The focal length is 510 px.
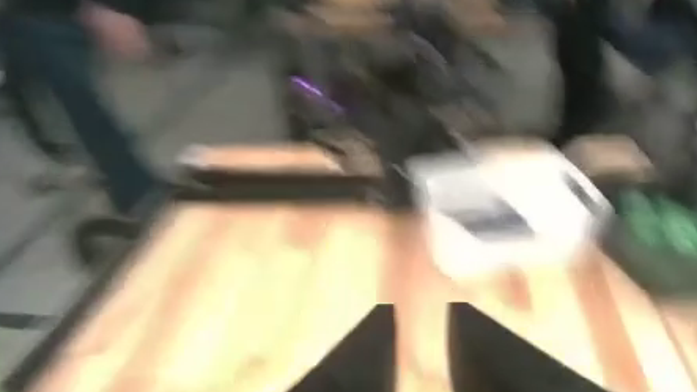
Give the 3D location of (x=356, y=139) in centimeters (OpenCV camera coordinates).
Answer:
(0.9, -6.1, 56.0)

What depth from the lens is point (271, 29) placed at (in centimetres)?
428.5

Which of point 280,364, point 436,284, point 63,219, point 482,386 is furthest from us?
point 63,219

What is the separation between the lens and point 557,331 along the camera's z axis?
502 millimetres

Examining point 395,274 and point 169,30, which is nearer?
point 395,274

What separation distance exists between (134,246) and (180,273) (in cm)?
9.9

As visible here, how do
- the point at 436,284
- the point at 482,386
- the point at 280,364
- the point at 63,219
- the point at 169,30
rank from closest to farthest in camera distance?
the point at 482,386
the point at 280,364
the point at 436,284
the point at 63,219
the point at 169,30

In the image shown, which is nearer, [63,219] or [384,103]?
[384,103]

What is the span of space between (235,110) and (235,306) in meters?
2.94

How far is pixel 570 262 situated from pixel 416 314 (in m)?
0.20

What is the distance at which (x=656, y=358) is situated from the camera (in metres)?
0.46

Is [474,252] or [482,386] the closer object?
[482,386]

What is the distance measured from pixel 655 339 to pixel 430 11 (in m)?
0.40

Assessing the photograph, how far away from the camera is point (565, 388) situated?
6.5 centimetres

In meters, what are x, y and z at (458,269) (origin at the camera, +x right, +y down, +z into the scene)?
(0.130, 0.088, 0.592)

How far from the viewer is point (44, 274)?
2.03 meters

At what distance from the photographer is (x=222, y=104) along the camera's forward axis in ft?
11.58

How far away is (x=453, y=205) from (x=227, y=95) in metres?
3.23

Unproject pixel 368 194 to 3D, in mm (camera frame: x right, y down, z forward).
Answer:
(32, -1, 768)

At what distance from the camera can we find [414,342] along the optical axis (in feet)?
1.68

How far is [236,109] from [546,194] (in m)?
2.98

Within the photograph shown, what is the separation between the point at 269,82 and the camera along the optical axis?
12.595 ft

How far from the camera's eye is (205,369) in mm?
507
